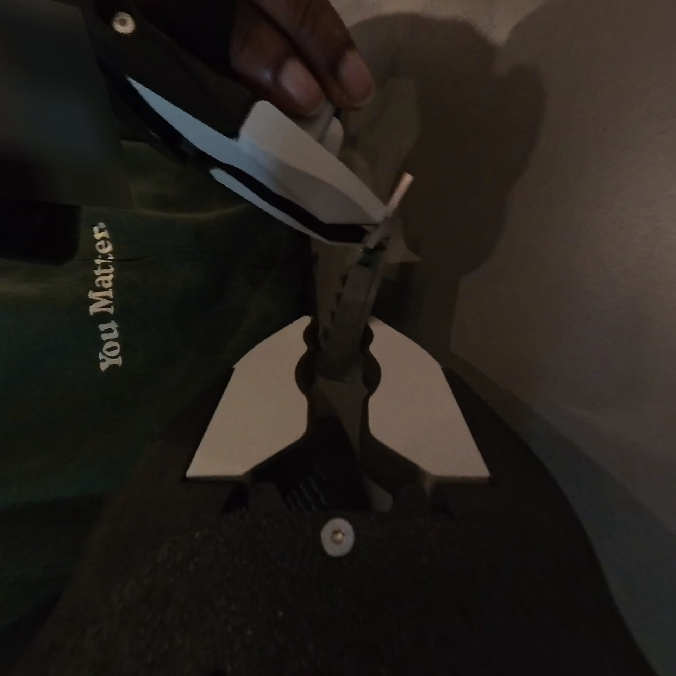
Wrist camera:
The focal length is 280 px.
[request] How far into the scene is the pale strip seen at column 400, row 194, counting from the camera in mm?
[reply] 110mm
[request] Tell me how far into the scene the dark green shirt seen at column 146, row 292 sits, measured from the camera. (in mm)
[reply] 248mm
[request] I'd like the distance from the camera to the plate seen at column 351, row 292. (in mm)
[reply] 114mm
